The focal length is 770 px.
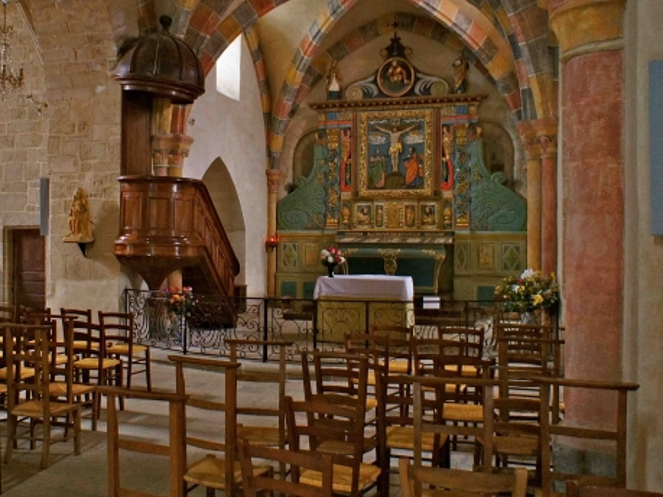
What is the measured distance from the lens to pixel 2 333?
589cm

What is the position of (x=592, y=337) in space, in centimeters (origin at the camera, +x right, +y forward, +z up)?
(152, 465, -52)

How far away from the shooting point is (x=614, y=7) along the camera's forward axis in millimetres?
4508

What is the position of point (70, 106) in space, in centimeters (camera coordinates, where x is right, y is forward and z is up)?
(-359, 1023, 195)

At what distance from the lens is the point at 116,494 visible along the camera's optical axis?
3.00 m

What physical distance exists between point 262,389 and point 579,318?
400cm

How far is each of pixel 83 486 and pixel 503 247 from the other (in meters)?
12.4

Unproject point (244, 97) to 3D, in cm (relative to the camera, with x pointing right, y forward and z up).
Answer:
(-176, 1544, 307)

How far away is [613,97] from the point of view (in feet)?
15.1

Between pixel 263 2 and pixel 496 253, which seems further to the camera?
pixel 496 253

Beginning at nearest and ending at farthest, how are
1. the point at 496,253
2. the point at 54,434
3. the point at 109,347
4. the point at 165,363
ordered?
the point at 54,434, the point at 109,347, the point at 165,363, the point at 496,253

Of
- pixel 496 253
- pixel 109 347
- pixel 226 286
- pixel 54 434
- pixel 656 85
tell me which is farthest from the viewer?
pixel 496 253

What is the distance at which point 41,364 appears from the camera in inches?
203

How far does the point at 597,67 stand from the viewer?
4.63 meters

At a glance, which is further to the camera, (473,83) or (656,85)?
(473,83)

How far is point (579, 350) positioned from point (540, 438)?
4.58 feet

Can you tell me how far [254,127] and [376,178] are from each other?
2.85 m

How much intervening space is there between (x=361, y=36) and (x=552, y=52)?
7.55m

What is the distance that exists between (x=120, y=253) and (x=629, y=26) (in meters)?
6.75

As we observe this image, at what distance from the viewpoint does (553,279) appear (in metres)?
8.36

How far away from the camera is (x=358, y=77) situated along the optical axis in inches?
672

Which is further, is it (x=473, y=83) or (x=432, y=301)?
(x=473, y=83)

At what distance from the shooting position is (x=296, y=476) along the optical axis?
3375 mm
